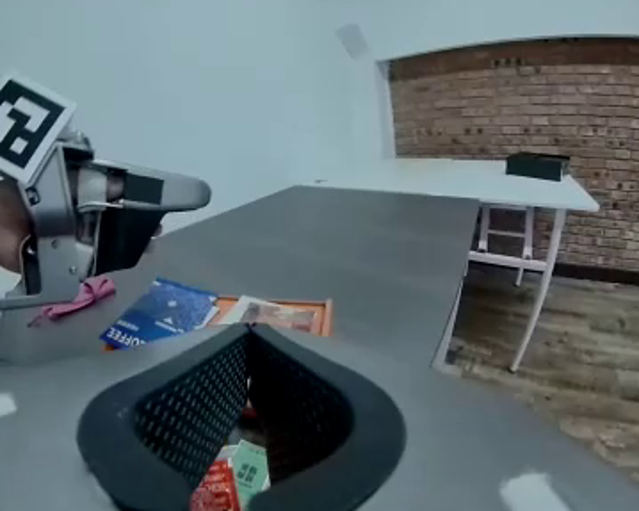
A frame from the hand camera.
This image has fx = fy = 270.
blue packet (x, y):
(155,308)
true distance the spot at (353,146) to the spot at (285,246):
118.0 cm.
lens-to-spot at (321,159) distance:
133.9 cm.
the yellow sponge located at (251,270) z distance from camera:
Not found.
pixel of the tray:
(299,316)
range to the white desk located at (477,187):
92.8 cm.
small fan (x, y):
No small fan in view.
